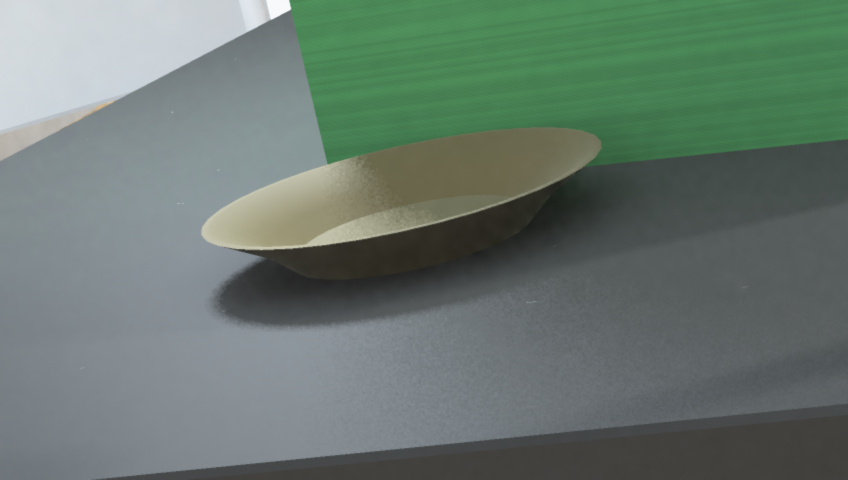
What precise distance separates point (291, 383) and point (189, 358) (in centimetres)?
6.2

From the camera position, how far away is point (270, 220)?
0.746 metres

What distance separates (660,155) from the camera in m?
0.762

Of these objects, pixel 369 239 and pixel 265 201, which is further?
pixel 265 201

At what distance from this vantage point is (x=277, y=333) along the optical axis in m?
0.640

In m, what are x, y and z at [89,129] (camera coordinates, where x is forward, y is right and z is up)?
(1.164, -0.196, 0.065)

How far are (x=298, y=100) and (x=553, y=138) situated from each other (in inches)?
14.56

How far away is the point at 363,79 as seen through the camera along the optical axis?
81.1 cm

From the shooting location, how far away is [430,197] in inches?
30.04

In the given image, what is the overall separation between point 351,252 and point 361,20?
0.168m

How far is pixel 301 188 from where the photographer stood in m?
0.770

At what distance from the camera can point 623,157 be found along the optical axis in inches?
30.30

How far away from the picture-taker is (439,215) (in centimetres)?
73.4

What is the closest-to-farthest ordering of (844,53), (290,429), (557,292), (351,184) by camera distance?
(290,429) → (557,292) → (844,53) → (351,184)

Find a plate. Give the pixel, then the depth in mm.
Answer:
(403, 202), 764 mm

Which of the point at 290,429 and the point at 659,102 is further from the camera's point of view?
the point at 659,102

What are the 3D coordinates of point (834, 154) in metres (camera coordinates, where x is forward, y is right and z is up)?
(0.709, 0.146, 0.030)

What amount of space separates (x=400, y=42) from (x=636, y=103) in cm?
10.2
